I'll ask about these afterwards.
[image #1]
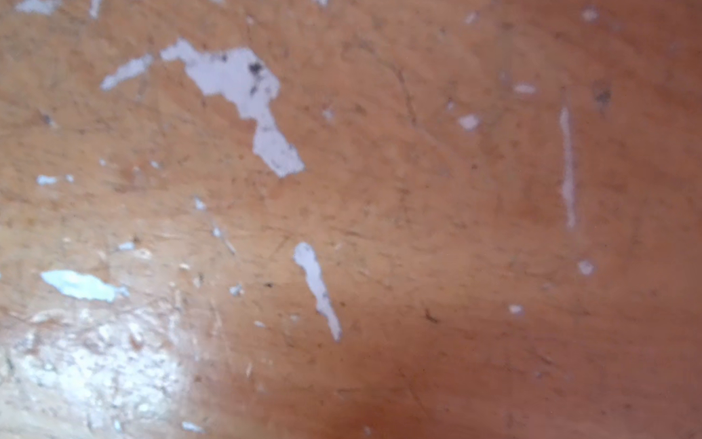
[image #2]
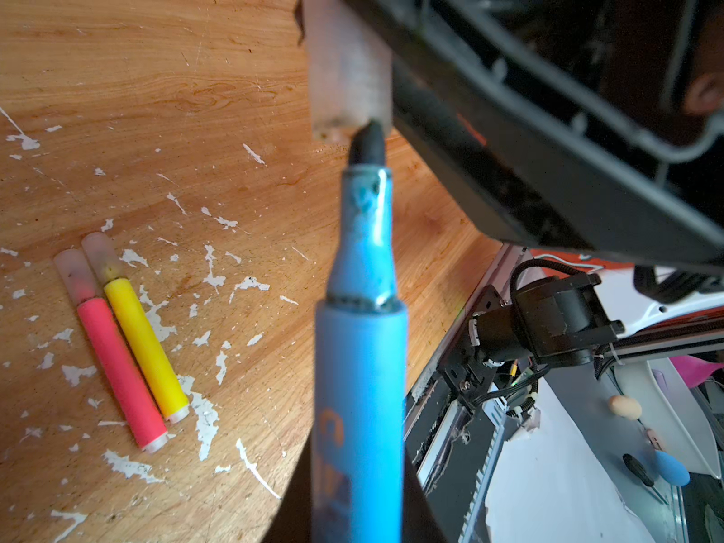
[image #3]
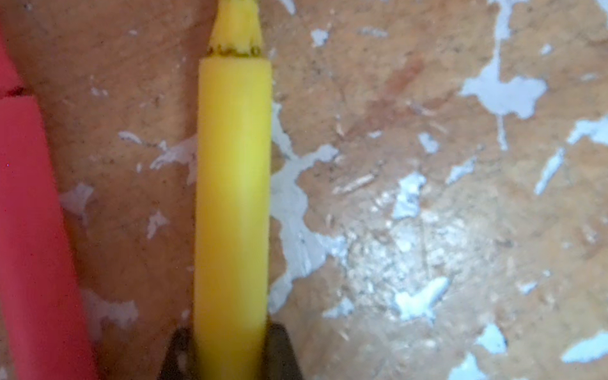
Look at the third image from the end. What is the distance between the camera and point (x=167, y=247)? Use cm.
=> 8 centimetres
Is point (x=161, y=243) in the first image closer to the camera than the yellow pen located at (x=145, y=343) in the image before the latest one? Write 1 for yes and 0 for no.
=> 1
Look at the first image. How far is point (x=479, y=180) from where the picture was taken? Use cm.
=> 9 centimetres
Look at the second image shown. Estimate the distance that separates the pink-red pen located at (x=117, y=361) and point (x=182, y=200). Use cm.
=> 13 centimetres
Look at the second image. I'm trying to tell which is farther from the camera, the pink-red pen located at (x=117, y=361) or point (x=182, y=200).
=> point (x=182, y=200)
